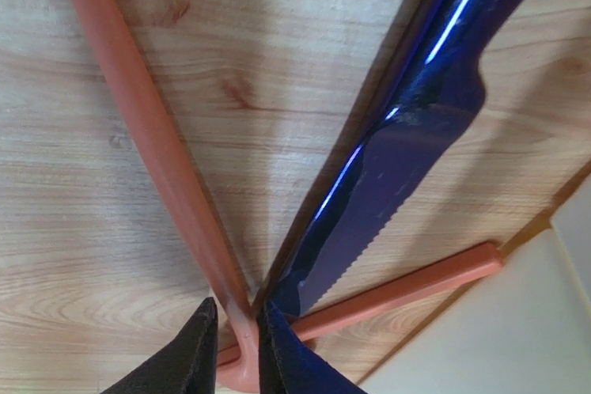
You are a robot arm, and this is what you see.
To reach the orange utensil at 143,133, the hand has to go left.
